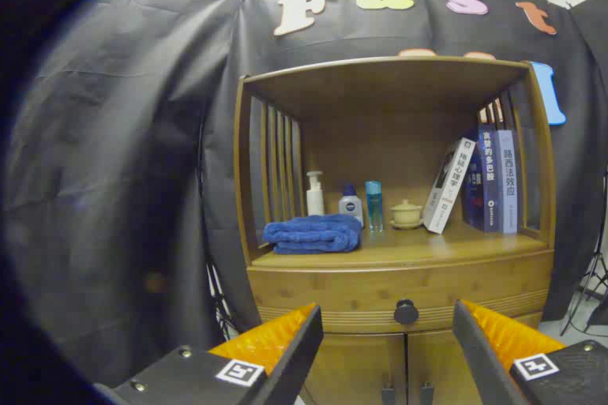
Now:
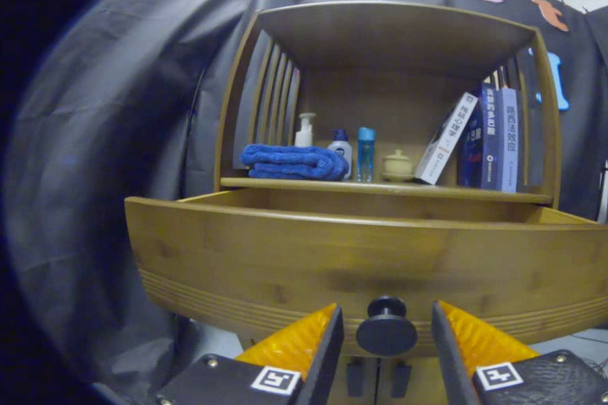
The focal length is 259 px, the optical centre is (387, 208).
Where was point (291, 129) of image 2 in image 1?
[301, 186]
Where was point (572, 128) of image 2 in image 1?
[570, 141]
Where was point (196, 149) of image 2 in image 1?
[212, 208]
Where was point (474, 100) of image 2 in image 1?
[471, 145]
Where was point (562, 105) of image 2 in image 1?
[558, 120]
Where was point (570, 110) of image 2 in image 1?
[567, 124]
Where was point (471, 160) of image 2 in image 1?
[473, 202]
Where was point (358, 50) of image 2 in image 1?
[352, 101]
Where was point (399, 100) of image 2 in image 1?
[400, 143]
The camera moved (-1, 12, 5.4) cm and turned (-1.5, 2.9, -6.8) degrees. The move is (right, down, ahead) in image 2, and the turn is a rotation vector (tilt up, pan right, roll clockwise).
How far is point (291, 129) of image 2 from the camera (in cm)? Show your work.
Match in image 1: (301, 186)
Lens distortion: too large to triangulate
Estimated depth: about 64.3 cm
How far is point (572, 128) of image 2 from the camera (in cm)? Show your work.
Match in image 1: (570, 141)
Lens distortion: too large to triangulate
Estimated depth: about 75.3 cm
